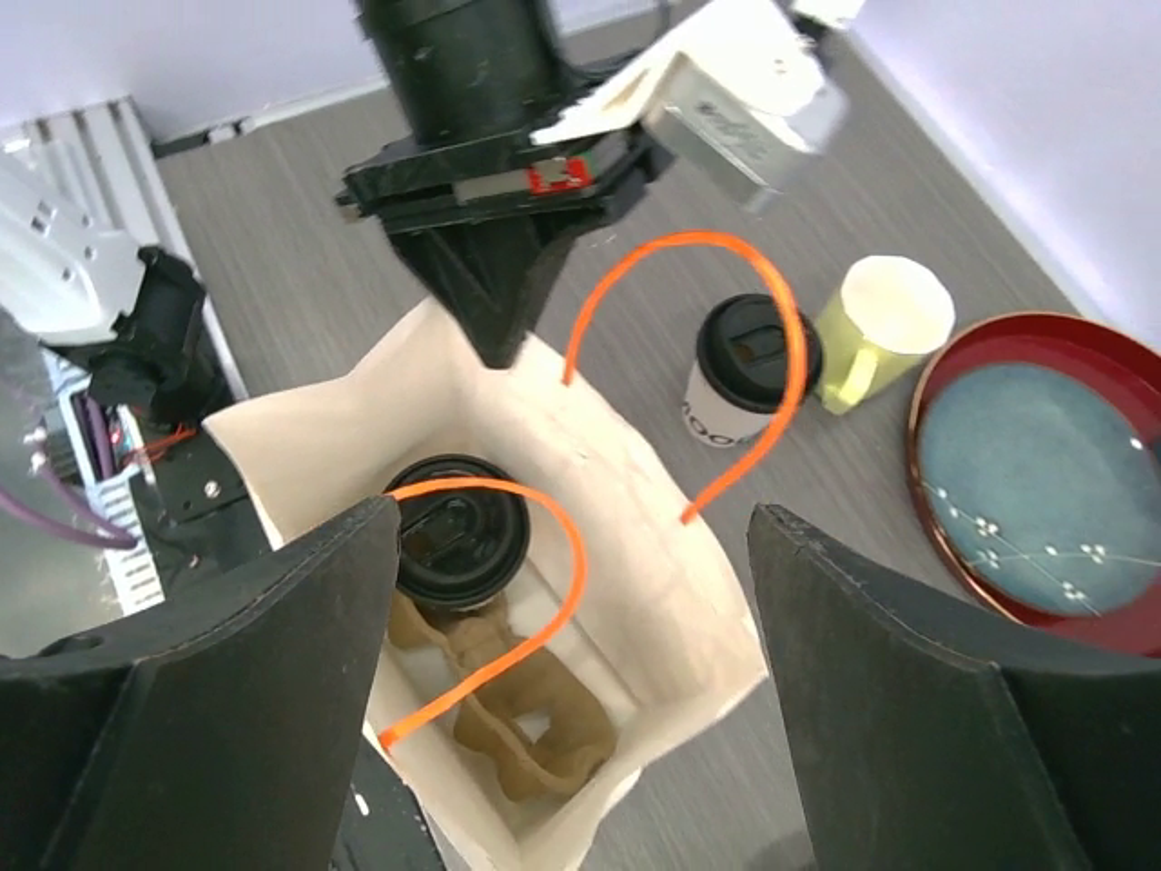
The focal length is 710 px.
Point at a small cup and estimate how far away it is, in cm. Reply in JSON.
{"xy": [735, 389], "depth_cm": 46.9}
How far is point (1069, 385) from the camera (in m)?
0.593
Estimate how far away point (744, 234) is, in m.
0.656
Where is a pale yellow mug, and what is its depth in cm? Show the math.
Position in the image: (889, 318)
Edge pixels: (840, 287), (903, 372)
Size in pixels = sqrt((903 - 840)**2 + (372 - 287)**2) = 106 px
Actual size ~ 7.7 cm
Distance from the camera = focal length * actual size / size in pixels = 710 * 7.7 / 106 = 51.6 cm
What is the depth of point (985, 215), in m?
0.693
